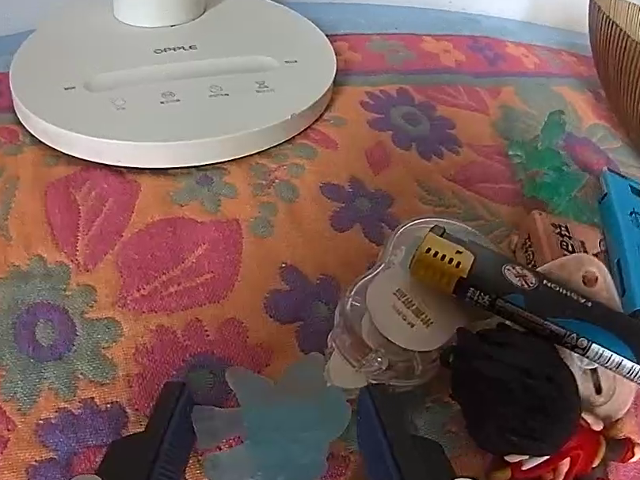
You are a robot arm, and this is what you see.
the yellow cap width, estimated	0.015 metres
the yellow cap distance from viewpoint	0.121 metres
